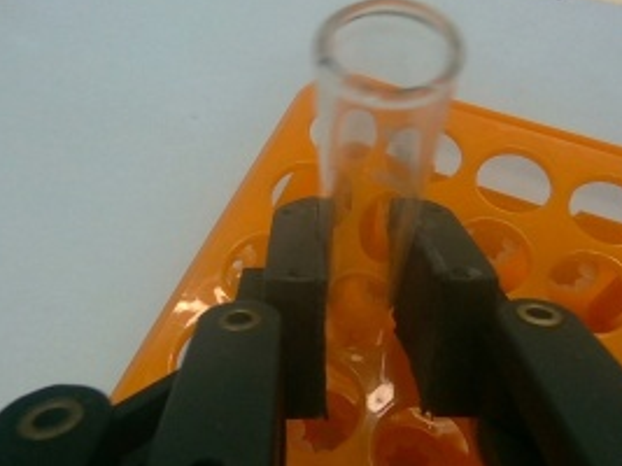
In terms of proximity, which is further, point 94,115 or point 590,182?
point 94,115

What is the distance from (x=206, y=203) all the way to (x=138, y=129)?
48 mm

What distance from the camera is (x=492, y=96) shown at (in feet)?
0.650

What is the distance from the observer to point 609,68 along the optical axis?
201mm

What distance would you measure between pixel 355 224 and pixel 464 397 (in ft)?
0.107

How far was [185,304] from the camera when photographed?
0.113 meters

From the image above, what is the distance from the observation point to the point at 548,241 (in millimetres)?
114

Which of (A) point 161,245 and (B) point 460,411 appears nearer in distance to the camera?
(B) point 460,411

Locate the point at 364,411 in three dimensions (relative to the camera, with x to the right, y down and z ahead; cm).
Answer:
(1.0, 3.5, 9.7)

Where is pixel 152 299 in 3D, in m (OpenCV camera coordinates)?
(-0.052, 0.022, 0.168)

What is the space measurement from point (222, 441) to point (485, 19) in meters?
0.220

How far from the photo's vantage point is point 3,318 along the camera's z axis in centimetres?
16.9

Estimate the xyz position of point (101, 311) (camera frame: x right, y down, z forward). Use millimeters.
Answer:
(-69, 26, 167)

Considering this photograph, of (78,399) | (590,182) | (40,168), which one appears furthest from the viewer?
(40,168)

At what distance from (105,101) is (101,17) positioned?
0.054 metres

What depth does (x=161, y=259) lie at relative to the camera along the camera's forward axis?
0.174m

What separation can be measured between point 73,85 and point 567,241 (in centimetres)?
20.2

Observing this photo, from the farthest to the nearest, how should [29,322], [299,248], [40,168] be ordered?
[40,168] → [29,322] → [299,248]

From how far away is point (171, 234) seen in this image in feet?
0.587

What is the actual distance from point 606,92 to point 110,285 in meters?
0.198

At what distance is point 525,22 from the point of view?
0.218 meters

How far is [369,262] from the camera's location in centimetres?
8.5

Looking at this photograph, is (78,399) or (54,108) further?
(54,108)
